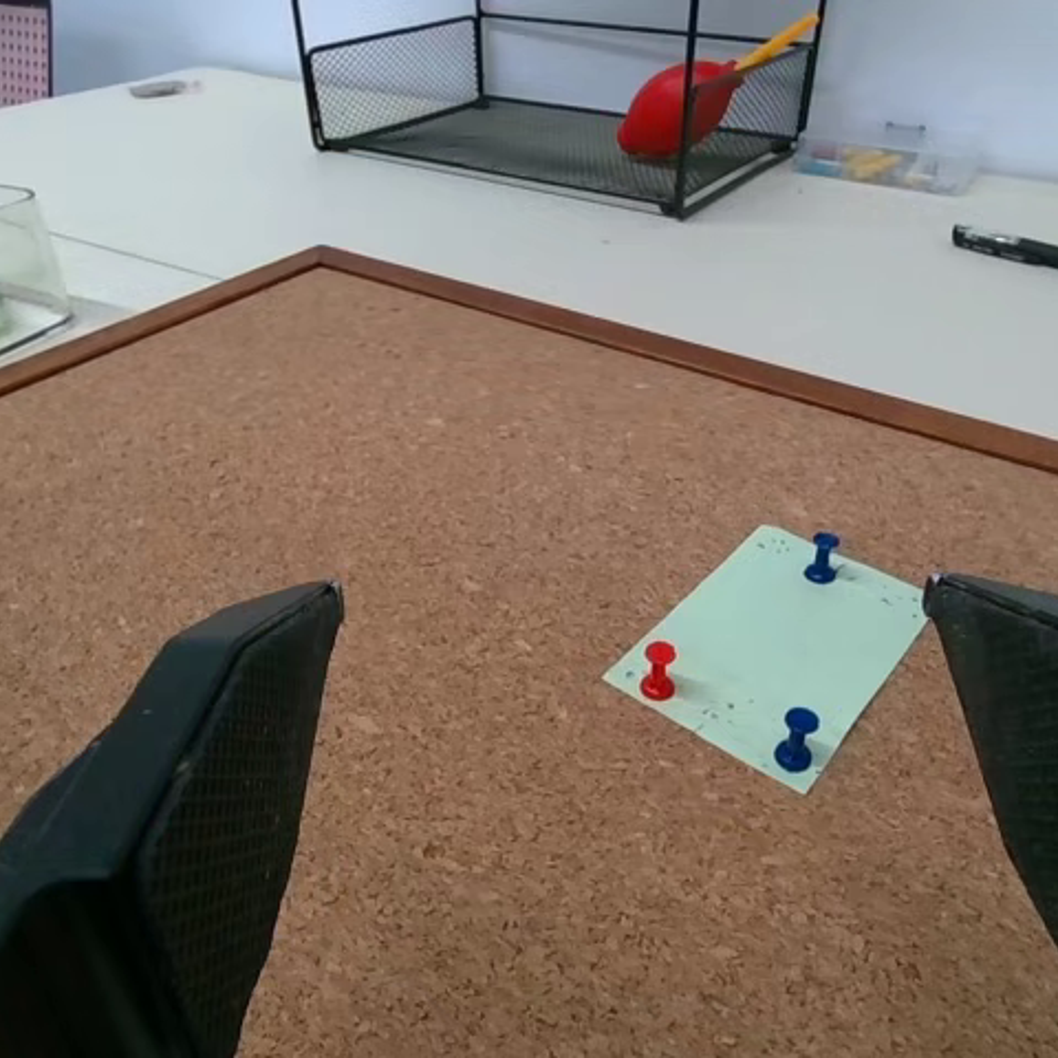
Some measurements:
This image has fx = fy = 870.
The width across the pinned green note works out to 4.9 centimetres.
